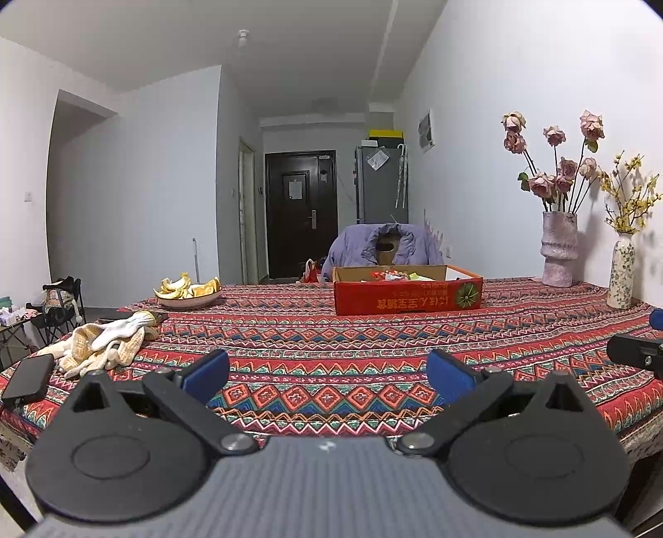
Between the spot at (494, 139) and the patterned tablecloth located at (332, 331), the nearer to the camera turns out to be the patterned tablecloth located at (332, 331).
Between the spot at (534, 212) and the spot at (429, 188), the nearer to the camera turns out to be the spot at (534, 212).
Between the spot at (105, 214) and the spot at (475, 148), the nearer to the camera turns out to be the spot at (475, 148).
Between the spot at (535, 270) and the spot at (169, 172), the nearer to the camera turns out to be the spot at (535, 270).
